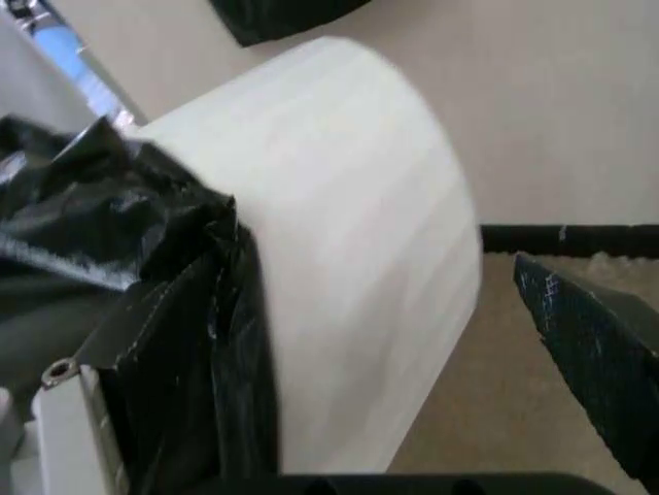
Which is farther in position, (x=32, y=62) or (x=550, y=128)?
(x=32, y=62)

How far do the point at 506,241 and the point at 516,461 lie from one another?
0.255 meters

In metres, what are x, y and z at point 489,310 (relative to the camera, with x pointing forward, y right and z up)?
(0.557, 0.276, -0.076)

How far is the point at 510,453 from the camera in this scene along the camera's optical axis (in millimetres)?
458

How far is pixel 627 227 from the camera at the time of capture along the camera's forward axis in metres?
0.437

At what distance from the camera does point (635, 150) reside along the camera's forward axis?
1.197ft

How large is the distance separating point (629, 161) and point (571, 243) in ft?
0.448

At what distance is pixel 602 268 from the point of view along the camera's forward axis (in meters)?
0.481

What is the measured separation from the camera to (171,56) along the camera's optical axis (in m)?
0.586

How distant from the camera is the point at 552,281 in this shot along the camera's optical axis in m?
0.100

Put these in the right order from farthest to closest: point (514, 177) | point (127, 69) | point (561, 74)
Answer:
1. point (127, 69)
2. point (514, 177)
3. point (561, 74)

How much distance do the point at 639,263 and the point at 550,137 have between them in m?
0.210

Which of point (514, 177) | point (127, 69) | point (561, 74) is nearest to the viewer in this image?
point (561, 74)

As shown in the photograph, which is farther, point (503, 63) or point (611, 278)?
point (611, 278)

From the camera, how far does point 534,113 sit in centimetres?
38.7

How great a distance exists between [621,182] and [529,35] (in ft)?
0.634

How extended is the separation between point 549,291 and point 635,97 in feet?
1.170

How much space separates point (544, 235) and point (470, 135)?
0.608 feet

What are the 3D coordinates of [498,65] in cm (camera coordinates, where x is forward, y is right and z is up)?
(36.7, 19.3, 15.3)

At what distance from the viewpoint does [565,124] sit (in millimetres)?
380

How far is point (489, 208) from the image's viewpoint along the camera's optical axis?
525mm

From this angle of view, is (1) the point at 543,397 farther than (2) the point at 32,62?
No

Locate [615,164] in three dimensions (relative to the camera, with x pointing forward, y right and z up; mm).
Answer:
(386, 340, 75)
